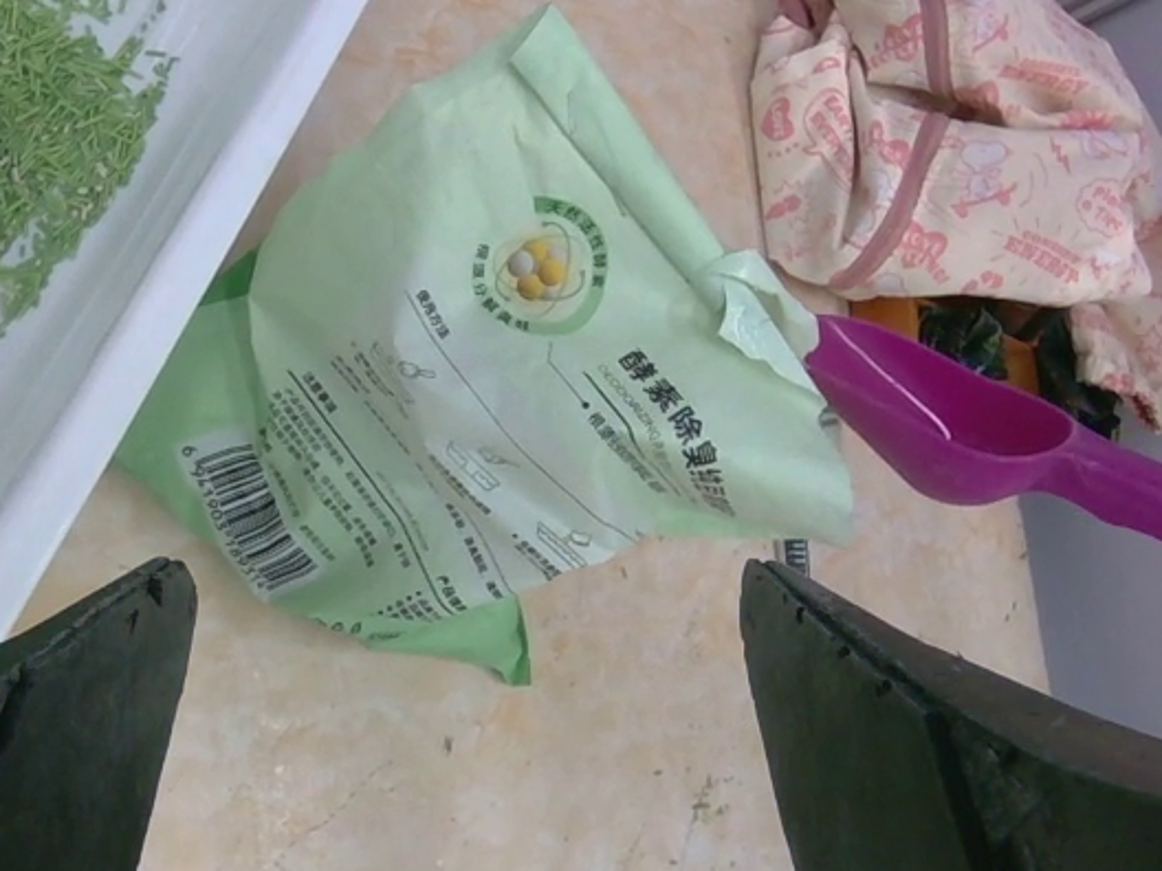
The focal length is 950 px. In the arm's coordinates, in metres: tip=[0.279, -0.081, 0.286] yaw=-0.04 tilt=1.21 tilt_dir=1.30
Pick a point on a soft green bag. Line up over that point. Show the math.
Soft green bag: at (485, 386)
Spot straight below the gripper: (98, 671)
Offset right in the picture ≈ 0.083 m
Offset up in the picture ≈ 0.089 m
Picture right, in the arm's axes = (cos(yaw), sin(yaw)) = (cos(-0.04), sin(-0.04)) = (0.999, -0.040)
Picture up, in the arm's axes = (-sin(yaw), cos(yaw)) = (0.040, 0.999)
Move = offset right × picture right + offset up × picture up = 0.083 × (0.999, -0.040) + 0.089 × (0.040, 0.999) = (0.086, 0.086) m
New position = tip + move = (0.279, -0.081) + (0.086, 0.086) = (0.365, 0.005) m
Distance to move = √(0.086² + 0.086²) = 0.122 m
Lined up to begin with (within 0.02 m)? 0.122 ≥ 0.02, so no
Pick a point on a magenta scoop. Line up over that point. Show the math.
Magenta scoop: at (976, 440)
Spot straight below the gripper: (98, 671)
Offset right in the picture ≈ 0.273 m
Offset up in the picture ≈ 0.086 m
Picture right, in the arm's axes = (cos(yaw), sin(yaw)) = (cos(-0.04), sin(-0.04)) = (0.999, -0.040)
Picture up, in the arm's axes = (-sin(yaw), cos(yaw)) = (0.040, 0.999)
Move = offset right × picture right + offset up × picture up = 0.273 × (0.999, -0.040) + 0.086 × (0.040, 0.999) = (0.276, 0.075) m
New position = tip + move = (0.279, -0.081) + (0.276, 0.075) = (0.555, -0.006) m
Distance to move = √(0.276² + 0.075²) = 0.286 m
Lined up to begin with (within 0.02 m)? 0.286 ≥ 0.02, so no
